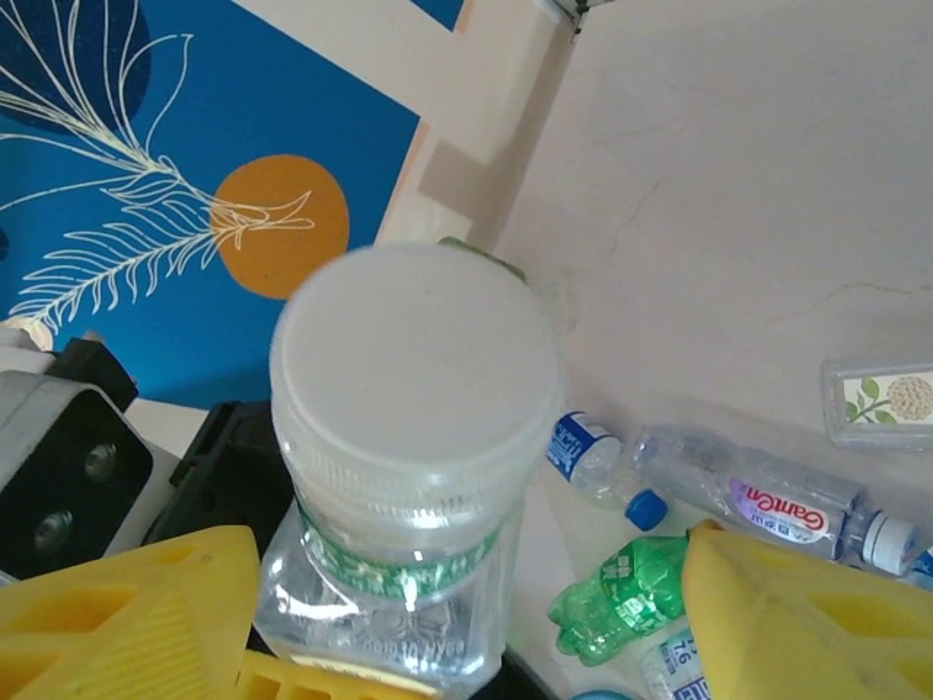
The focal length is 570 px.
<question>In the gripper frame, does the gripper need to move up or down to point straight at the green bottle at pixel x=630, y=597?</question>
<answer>Move down.</answer>
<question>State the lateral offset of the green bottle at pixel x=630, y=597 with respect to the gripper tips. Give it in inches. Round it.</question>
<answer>That's 5 inches to the right.</answer>
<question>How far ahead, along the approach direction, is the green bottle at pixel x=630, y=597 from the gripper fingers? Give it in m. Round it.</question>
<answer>0.22 metres forward.</answer>
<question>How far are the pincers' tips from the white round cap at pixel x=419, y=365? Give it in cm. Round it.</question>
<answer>4 centimetres.</answer>
